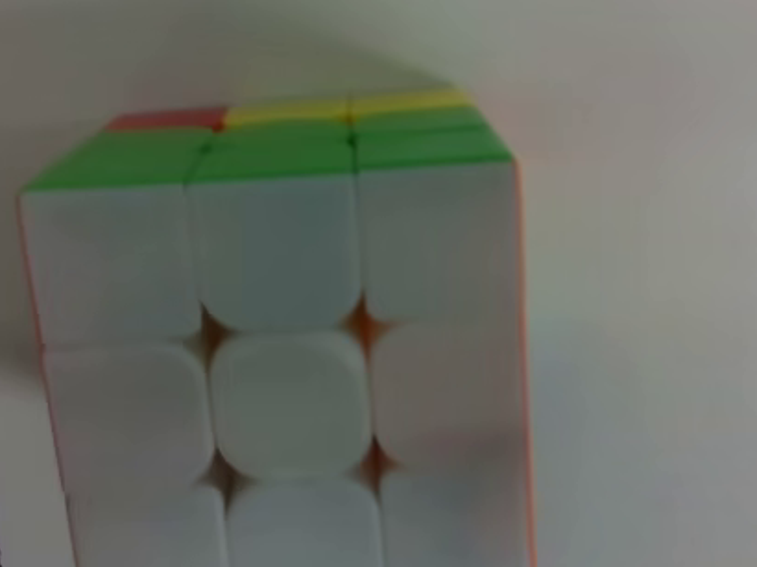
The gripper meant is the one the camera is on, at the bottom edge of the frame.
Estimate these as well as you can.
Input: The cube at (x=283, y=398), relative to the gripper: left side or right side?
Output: Left
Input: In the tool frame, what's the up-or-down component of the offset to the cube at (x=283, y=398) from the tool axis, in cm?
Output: 1 cm up
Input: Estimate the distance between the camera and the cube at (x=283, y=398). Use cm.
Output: 13 cm
